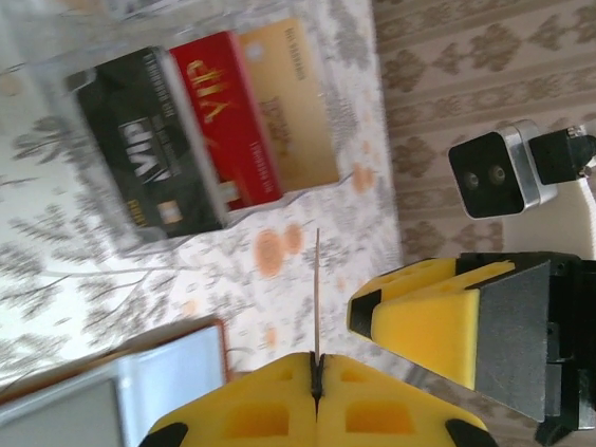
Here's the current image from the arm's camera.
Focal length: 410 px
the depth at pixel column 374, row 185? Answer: 56.4 centimeters
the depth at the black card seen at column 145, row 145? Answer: 19.9 centimeters
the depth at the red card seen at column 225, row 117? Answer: 20.6 centimeters
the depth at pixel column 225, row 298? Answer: 28.9 centimeters
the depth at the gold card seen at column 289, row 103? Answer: 22.0 centimeters
